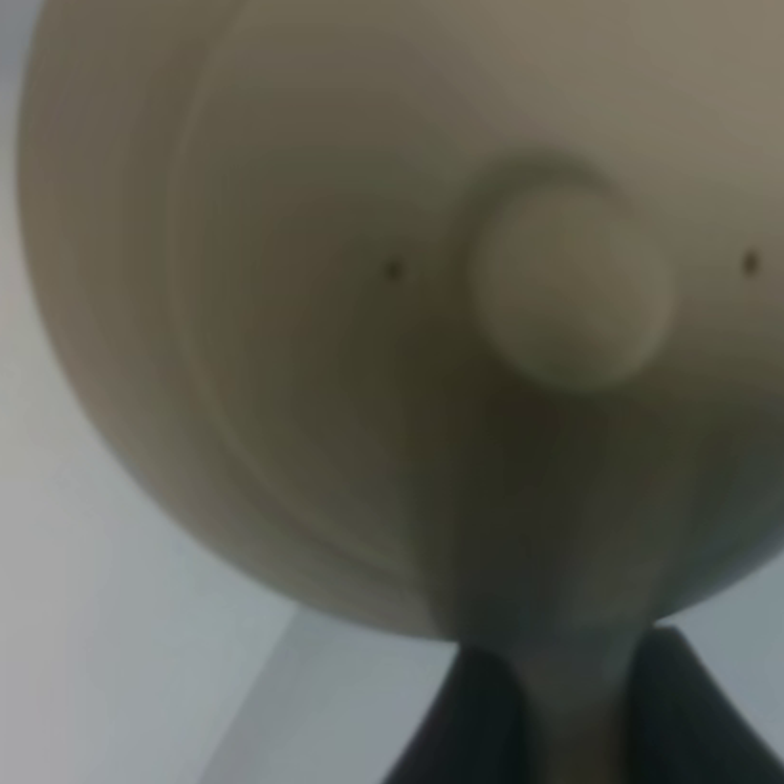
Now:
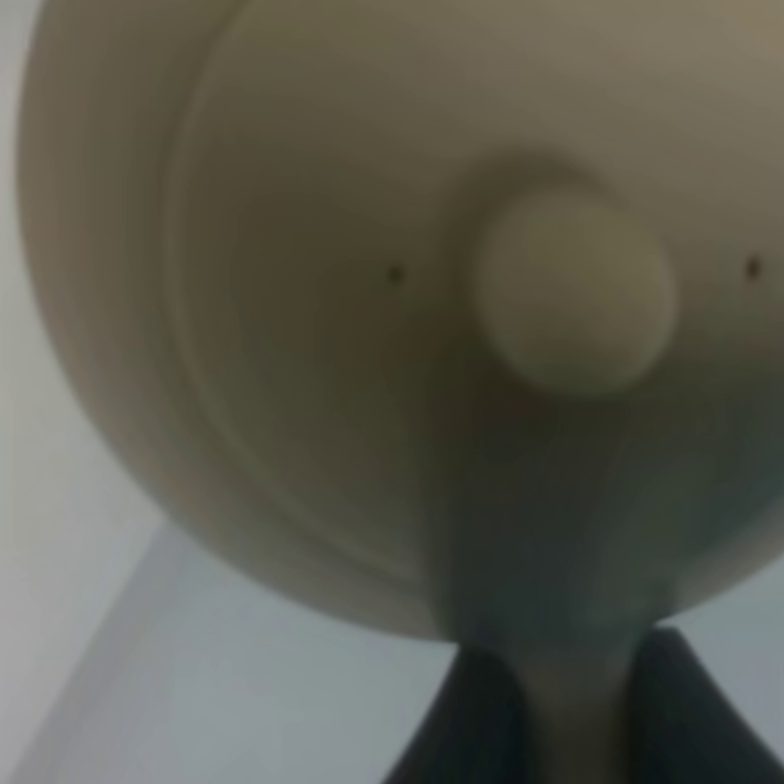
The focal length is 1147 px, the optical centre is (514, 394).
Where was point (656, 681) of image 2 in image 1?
on the gripper
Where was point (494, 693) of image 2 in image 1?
on the gripper
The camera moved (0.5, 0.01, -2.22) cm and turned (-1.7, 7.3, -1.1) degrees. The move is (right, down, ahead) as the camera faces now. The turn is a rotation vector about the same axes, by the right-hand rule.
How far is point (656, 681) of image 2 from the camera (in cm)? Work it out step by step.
In image 1: it moves with the camera, so can't triangulate
Estimated depth ≈ 10.2 cm
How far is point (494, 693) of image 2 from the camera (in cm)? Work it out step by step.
In image 1: it moves with the camera, so can't triangulate
Estimated depth ≈ 10.1 cm
